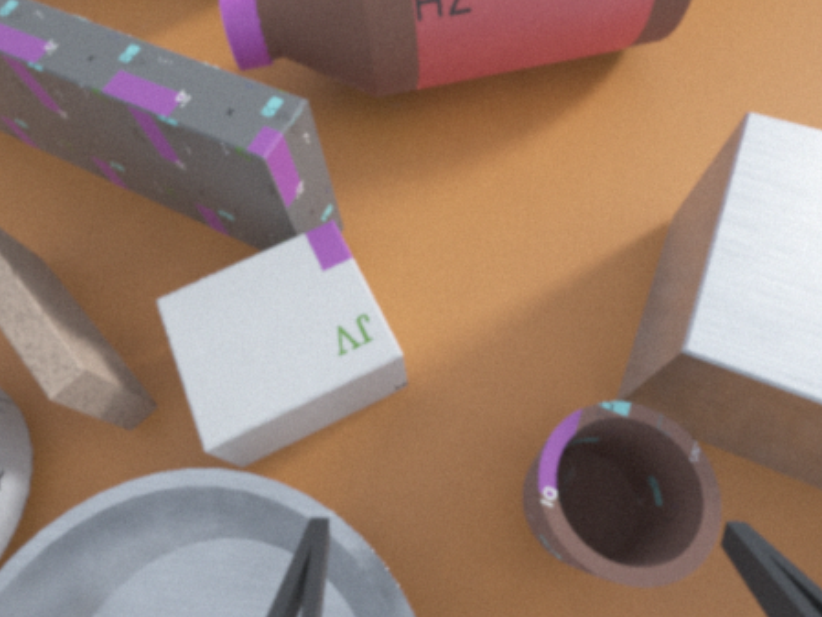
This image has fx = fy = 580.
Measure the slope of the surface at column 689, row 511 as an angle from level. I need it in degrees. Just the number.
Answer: 88
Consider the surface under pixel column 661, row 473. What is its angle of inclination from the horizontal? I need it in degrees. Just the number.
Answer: 87
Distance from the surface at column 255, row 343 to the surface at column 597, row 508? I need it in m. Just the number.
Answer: 0.12
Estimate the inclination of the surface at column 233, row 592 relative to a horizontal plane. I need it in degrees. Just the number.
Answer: 0
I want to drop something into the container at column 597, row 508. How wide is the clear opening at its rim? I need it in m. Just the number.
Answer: 0.03
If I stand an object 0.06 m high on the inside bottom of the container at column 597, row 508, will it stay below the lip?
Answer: no
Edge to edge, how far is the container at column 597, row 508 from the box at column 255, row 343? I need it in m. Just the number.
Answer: 0.05
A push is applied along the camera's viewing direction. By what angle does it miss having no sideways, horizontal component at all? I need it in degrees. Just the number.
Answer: 22
